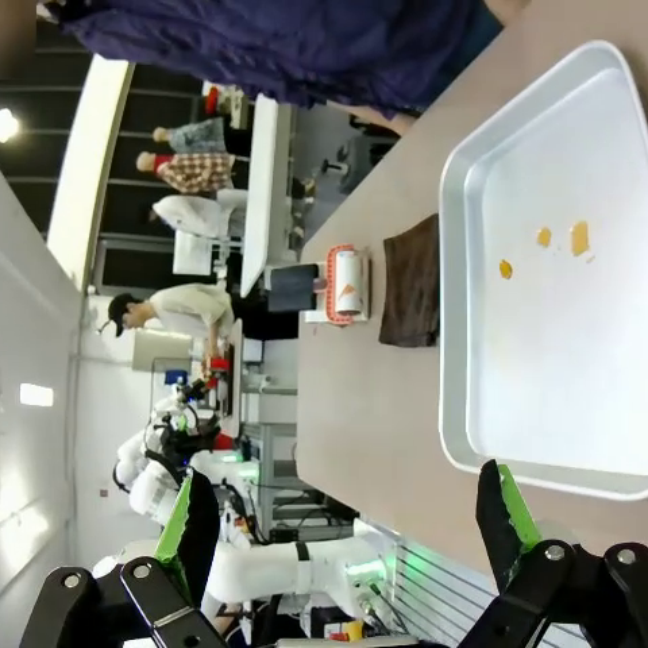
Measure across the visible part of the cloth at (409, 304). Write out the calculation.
Real size ≈ 16.7 cm
Edges: (409, 230), (409, 346)
Size in the image = 346 − 230 = 116 px
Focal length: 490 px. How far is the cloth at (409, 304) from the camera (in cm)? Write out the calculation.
Depth = focal length × real size ÷ size in the image = 490 × 16.7 ÷ 116 = 70.5 cm
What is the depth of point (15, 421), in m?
3.511
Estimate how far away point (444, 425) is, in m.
0.515
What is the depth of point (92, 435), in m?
5.776
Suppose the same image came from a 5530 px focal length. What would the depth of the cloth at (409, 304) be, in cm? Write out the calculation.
Depth = focal length × real size ÷ size in the image = 5530 × 16.7 ÷ 116 = 796.1 cm
